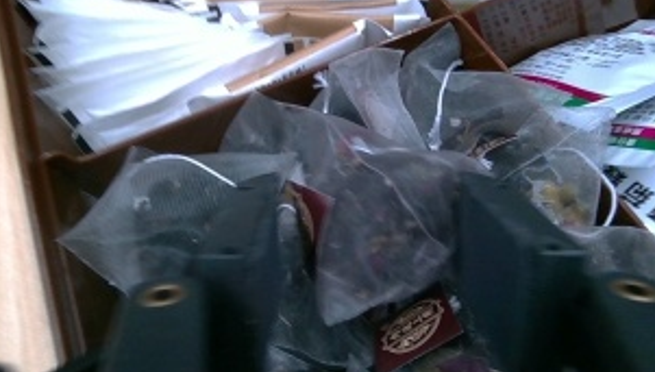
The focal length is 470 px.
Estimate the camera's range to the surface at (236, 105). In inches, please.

5.2

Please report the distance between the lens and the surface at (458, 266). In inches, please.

3.8

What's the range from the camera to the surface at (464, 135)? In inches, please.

4.9

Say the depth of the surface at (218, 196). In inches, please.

4.7

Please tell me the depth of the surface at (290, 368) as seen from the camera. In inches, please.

4.1

